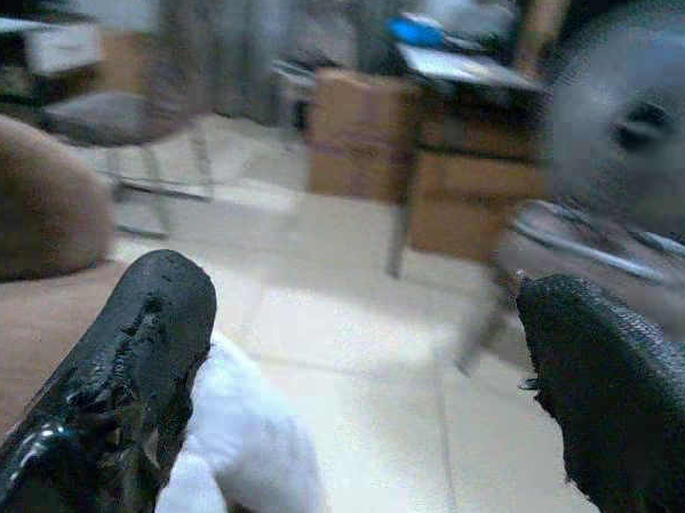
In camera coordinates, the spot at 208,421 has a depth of 672 millimetres.
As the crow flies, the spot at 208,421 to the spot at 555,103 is 942 millimetres.
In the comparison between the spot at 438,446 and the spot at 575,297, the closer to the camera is the spot at 575,297.
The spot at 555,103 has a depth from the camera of 1022 millimetres.
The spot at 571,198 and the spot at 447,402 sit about 566 millimetres from each other.
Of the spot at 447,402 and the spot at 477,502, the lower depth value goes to the spot at 477,502.
